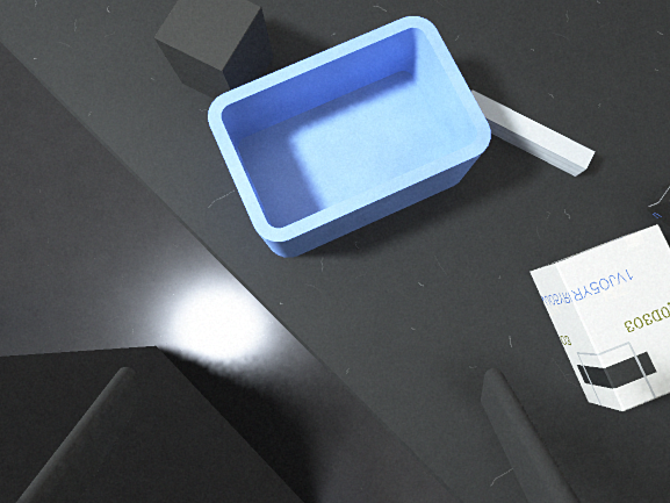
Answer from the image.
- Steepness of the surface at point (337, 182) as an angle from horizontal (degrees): 0
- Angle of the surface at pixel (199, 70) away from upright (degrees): 0
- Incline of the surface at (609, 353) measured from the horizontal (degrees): 0
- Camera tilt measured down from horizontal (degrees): 79
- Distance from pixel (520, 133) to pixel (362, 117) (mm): 87
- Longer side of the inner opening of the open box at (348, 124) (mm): 108
